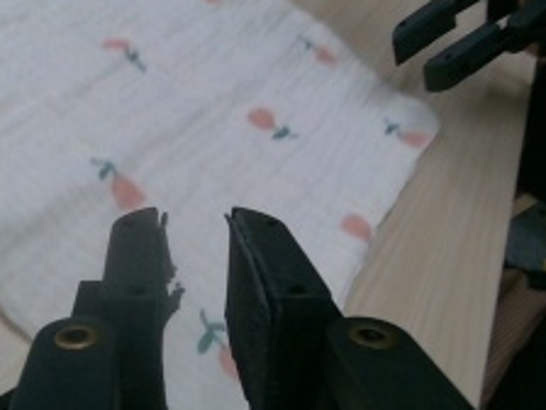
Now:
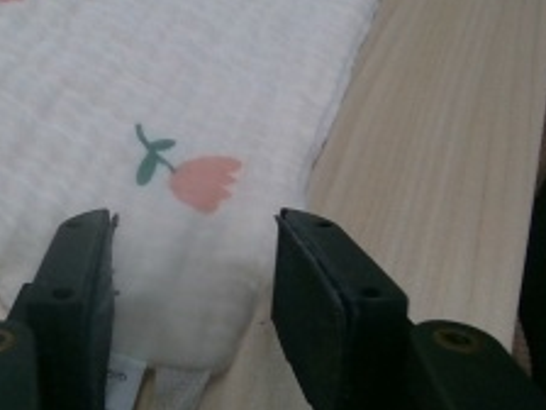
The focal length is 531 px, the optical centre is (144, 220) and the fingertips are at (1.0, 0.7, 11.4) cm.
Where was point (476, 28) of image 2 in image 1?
[441, 265]
